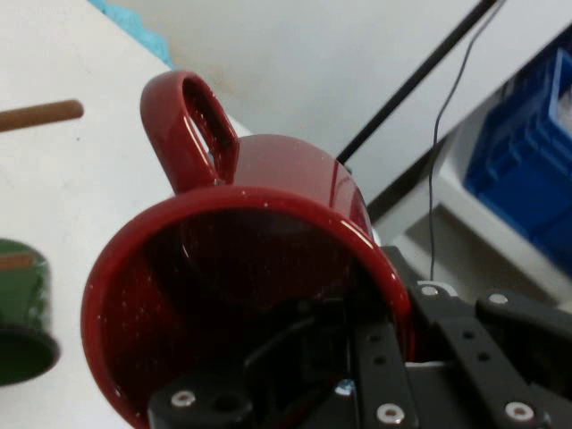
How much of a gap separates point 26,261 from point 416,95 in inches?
29.46

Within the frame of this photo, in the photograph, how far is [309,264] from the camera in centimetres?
21.4

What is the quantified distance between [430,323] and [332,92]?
36.91 inches

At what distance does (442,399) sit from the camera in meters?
0.108

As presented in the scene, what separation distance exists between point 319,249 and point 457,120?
0.808 metres

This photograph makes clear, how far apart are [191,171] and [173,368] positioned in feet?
0.230

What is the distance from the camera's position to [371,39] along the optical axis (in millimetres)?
940

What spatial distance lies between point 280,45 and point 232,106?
181 mm

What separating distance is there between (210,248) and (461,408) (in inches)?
5.04

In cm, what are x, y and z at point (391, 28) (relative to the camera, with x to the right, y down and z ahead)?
(17.6, -31.4, 91.7)

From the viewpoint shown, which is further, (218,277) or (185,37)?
(185,37)

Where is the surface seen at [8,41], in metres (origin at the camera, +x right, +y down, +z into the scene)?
(-0.297, -0.185, 0.583)

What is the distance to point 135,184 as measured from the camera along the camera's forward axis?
573 millimetres

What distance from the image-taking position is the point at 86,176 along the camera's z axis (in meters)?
0.547

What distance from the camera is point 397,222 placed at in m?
1.094

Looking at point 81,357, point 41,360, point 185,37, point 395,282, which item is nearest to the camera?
point 395,282

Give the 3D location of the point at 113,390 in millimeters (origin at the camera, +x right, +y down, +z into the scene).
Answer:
(-49, 50, 155)

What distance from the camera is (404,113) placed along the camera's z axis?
3.182 ft

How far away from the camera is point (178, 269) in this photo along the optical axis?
205 millimetres

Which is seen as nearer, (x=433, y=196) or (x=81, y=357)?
(x=81, y=357)

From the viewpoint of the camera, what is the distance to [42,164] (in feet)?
1.733

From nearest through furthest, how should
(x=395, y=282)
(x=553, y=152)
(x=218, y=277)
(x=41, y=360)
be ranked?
(x=395, y=282)
(x=218, y=277)
(x=41, y=360)
(x=553, y=152)

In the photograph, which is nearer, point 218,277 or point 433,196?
point 218,277
